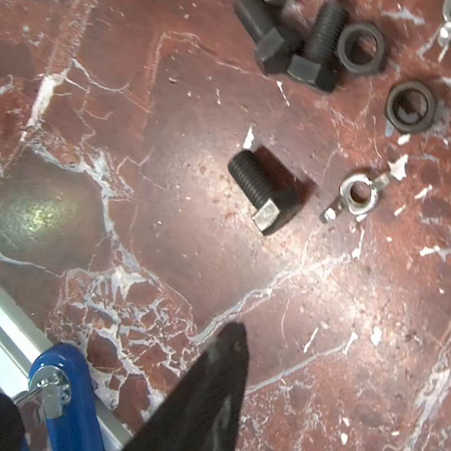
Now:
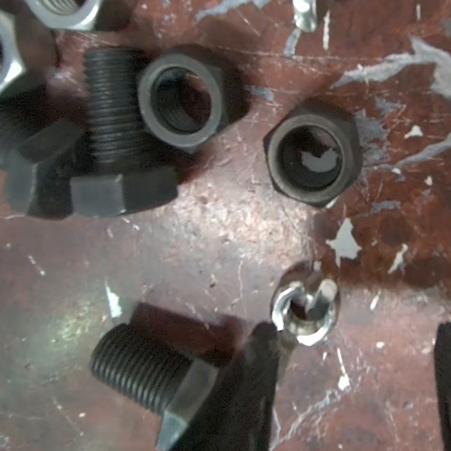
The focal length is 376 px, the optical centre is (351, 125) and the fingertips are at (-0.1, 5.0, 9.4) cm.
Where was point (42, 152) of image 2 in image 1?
[285, 36]
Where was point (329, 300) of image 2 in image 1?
[373, 197]
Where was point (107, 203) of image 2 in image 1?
[307, 73]
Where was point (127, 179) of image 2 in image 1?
[321, 68]
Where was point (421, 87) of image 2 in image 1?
out of view
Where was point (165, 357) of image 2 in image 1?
[272, 179]
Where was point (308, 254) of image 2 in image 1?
[374, 165]
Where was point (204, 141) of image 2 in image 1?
[360, 73]
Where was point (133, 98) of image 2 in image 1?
[337, 34]
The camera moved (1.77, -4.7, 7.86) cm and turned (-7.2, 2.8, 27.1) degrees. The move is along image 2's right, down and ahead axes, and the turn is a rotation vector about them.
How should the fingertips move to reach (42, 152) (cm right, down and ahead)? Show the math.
In image 1: (285, 36)
Lens distortion: small
Corrected for the turn = (285, 36) rotated by (7.2, -2.8, -27.1) degrees = (218, 31)
Parallax in x = 218 - 42 = 176 px
Pixels from centre = 218 - 351 = -133 px
Depth = (focal length * move right - pixels from centre * move ahead) / parallax = (376 * 1.77 - (-133) * 7.86) / 176 = (665.52 - (-1045.38)) / 176 = 1710.9 / 176 = 9.7 cm
Right of the camera = (x - centre x) * depth / focal length = (42 - 351) * 9.7 / 376 = -8.0 cm
Down from the camera = (y - centre y) * depth / focal length = (152 - 125) * 9.7 / 376 = 0.7 cm
From the fingertips = (right, down, depth) - fingertips = (-8.0, 0.7, 9.7) - (-0.1, 5.0, 9.4) = (-7.9, -4.3, 0.3) cm
Between the fingers? no
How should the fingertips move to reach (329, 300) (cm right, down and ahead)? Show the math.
In image 1: (373, 197)
Lens distortion: small
Corrected for the turn = (373, 197) rotated by (7.2, -2.8, -27.1) degrees = (374, 137)
Parallax in y = 137 - 300 = -163 px
Pixels from centre = 137 - 125 = 12 px
Depth = (focal length * move down - pixels from centre * move ahead) / parallax = (376 * (-4.7) - 12 * 7.86) / (-163) = (-1767.2 - 94.32) / (-163) = -1861.52 / (-163) = 11.4 cm
Right of the camera: about -0.7 cm
Down from the camera: about 5.0 cm
From the fingertips = (right, down, depth) - fingertips = (-0.7, 5.0, 11.4) - (-0.1, 5.0, 9.4) = (-0.6, 0.0, 2.0) cm
Between the fingers? no
